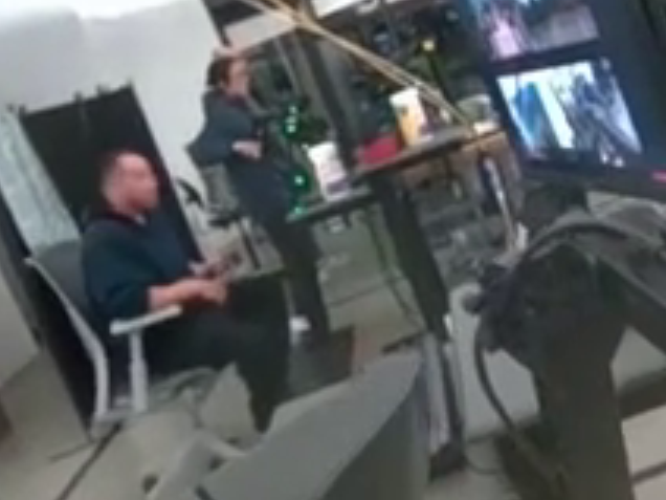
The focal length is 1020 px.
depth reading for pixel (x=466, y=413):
1.145 m
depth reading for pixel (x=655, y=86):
0.964 m
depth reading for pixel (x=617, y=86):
1.042 m
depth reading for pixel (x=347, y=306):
4.975 m
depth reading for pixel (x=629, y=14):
0.950 m
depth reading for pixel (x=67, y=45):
5.731 m
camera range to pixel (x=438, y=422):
1.249 m
